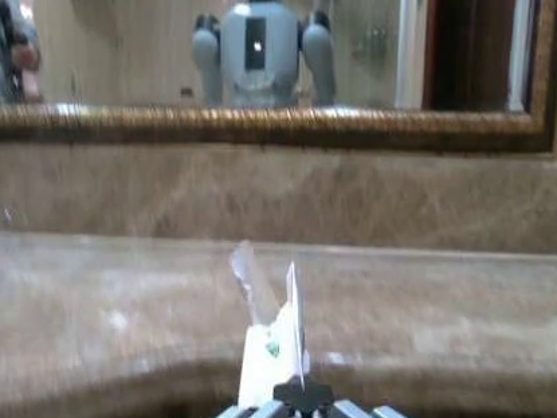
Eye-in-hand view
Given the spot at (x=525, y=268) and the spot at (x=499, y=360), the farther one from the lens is the spot at (x=525, y=268).
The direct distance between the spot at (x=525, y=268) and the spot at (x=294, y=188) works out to 38.1 cm.
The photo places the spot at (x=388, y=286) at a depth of 58.3 cm.
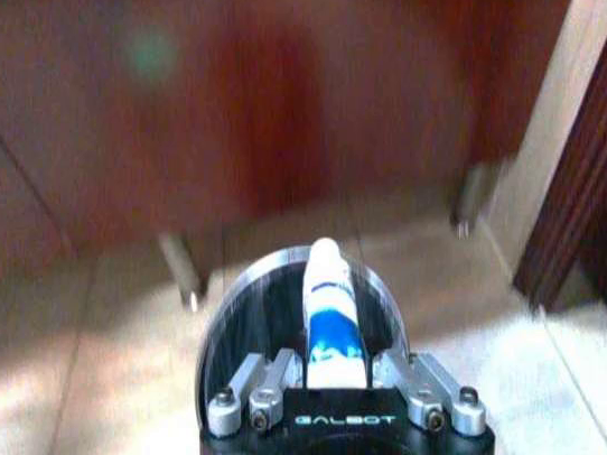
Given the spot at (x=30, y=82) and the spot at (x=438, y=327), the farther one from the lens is the spot at (x=438, y=327).
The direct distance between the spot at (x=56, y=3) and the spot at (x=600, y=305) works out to 88.1 cm.
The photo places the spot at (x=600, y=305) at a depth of 63.6 cm.
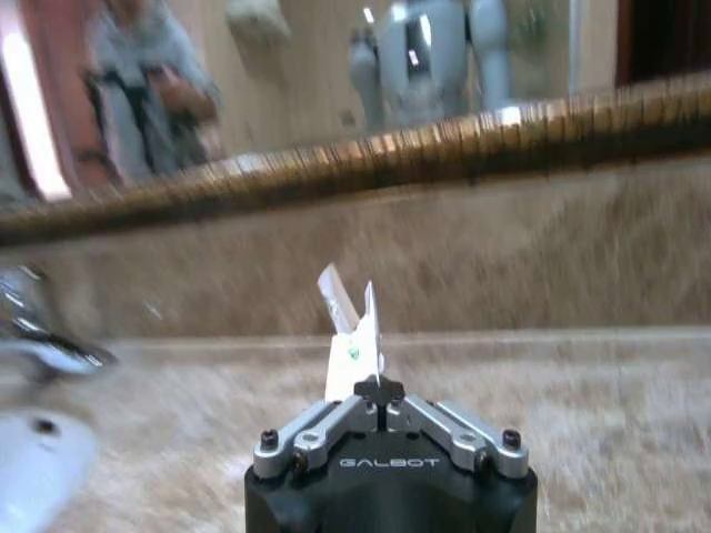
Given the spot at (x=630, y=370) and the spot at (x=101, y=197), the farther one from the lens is the spot at (x=101, y=197).
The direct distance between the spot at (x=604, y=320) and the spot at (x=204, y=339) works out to 49.0 cm.
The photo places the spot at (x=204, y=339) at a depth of 50.8 cm.
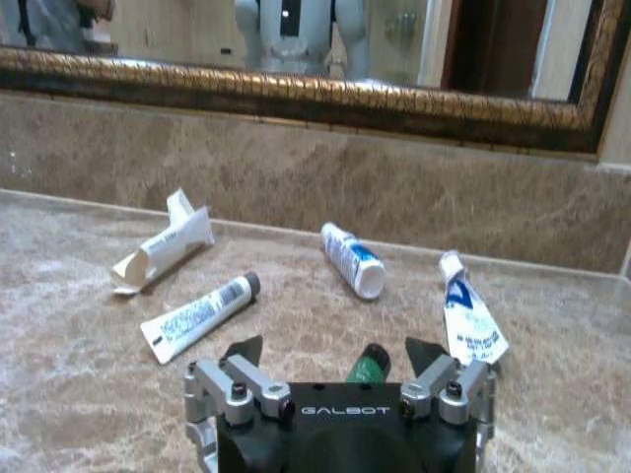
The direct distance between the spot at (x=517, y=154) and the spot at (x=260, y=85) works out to 37.9 cm.
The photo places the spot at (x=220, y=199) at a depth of 52.1 cm.
